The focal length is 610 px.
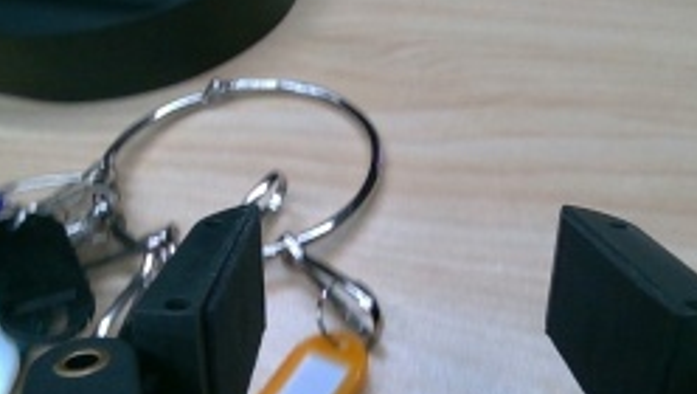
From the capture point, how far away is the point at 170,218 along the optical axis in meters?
0.185

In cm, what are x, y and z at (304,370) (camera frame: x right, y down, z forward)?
(-1.0, 4.1, 14.2)

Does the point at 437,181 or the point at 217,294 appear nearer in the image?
the point at 217,294

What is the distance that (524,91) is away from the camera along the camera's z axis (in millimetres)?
209

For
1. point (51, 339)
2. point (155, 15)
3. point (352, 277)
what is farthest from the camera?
point (155, 15)

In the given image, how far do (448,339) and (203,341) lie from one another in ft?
0.290

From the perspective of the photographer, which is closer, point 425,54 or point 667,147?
point 667,147

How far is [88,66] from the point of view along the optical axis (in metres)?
0.216

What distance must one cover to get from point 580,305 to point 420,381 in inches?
2.28

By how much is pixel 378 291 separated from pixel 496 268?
3.2cm

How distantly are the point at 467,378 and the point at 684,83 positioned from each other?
0.134 m

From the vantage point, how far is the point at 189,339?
0.072 metres

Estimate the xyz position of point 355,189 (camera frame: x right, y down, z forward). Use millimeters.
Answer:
(2, -2, 186)

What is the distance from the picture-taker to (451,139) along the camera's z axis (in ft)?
0.646

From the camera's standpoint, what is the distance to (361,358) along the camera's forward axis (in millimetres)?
140

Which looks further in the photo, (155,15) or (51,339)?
(155,15)

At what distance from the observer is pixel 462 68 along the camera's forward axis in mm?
221

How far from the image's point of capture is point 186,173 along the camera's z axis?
0.197m

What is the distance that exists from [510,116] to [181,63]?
0.388ft

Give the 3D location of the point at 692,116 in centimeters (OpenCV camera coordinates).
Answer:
(11.0, -2.5, 19.4)

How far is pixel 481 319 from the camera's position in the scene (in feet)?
0.498

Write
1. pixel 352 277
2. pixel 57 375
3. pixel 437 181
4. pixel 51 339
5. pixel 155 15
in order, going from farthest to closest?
pixel 155 15 → pixel 437 181 → pixel 352 277 → pixel 51 339 → pixel 57 375
